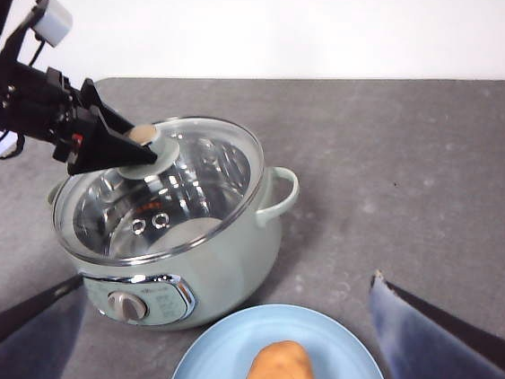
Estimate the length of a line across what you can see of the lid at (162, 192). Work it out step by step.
Actual size ≈ 22.7 cm
Endpoints: (69, 252), (253, 136)
Size in the image = √((253 − 69)² + (252 − 136)²) = 218 px
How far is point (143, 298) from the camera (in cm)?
38.4
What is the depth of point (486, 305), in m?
0.400
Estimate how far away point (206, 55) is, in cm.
87.8
